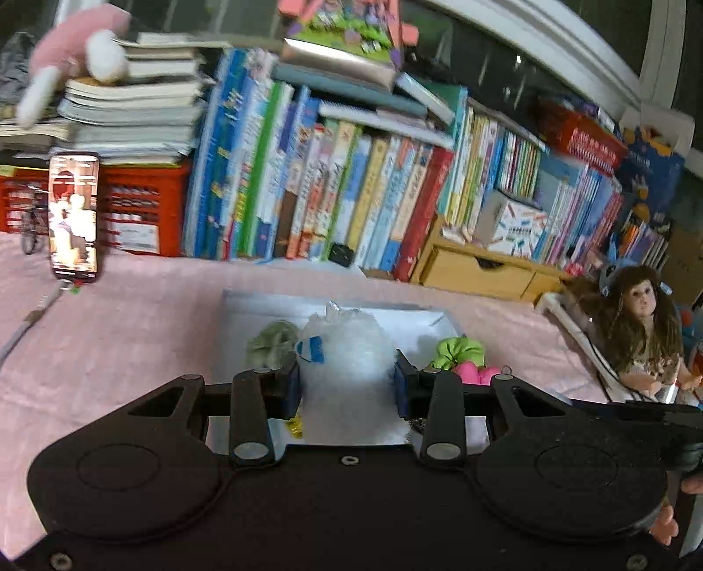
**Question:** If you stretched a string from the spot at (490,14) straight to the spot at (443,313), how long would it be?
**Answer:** 59 cm

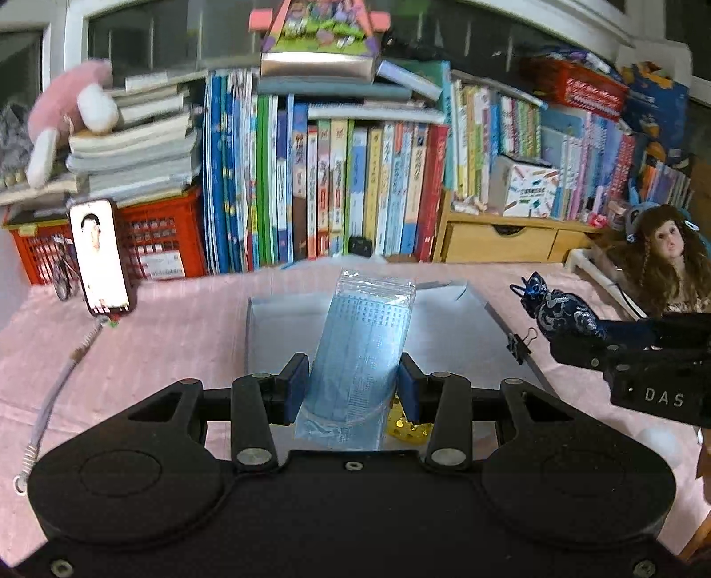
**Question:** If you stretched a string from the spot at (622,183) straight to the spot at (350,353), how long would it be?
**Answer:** 78 cm

